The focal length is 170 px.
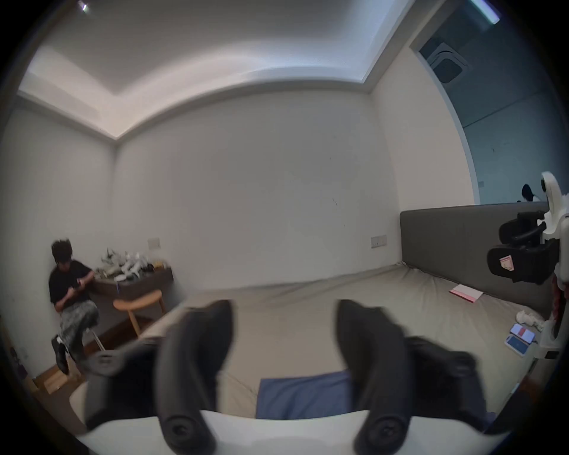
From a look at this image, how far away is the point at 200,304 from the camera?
1.107 meters

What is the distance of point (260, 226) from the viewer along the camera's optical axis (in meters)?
1.396

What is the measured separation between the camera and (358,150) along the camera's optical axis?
54.18 inches

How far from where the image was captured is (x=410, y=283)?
943mm

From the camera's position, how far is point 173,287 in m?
1.413

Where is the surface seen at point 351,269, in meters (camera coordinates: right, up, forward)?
(0.595, -0.373, 1.410)

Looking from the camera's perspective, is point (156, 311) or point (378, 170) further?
point (378, 170)

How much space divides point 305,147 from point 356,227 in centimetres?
84.8

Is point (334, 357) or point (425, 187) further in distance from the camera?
point (425, 187)

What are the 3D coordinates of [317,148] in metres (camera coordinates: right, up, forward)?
(0.295, 0.715, 1.377)

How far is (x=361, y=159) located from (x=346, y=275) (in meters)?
1.076

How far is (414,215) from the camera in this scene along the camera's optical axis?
1.149m

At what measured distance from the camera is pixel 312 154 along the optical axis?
137.9cm

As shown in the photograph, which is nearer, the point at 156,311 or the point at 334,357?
the point at 334,357

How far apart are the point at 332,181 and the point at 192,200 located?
126.9cm

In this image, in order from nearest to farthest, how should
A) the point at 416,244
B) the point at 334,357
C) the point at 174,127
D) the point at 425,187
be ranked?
the point at 334,357 → the point at 425,187 → the point at 416,244 → the point at 174,127

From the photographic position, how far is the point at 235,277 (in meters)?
1.409

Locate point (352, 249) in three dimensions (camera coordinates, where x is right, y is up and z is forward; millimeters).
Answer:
(599, -186, 1405)

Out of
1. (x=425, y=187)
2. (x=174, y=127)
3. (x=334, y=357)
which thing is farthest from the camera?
(x=174, y=127)

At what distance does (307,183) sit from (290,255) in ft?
2.053

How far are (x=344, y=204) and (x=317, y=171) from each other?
37.0cm

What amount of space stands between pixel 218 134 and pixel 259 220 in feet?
3.036

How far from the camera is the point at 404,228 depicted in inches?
51.21
